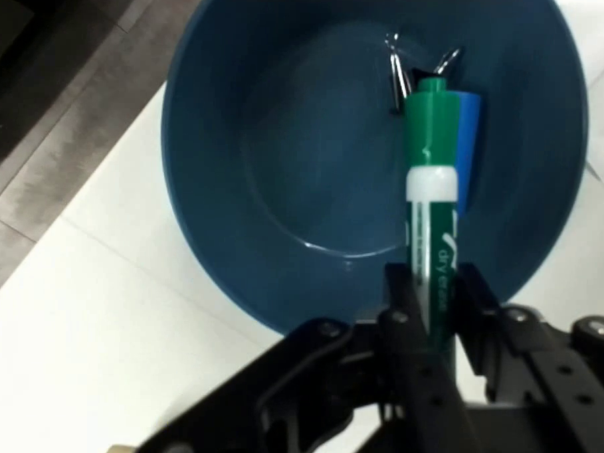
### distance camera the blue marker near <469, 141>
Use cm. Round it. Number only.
23

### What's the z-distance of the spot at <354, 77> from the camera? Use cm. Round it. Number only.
24

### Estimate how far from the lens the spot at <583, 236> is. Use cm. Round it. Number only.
29

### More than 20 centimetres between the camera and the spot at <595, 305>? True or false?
true

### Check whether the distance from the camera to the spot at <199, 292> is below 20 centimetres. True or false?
false

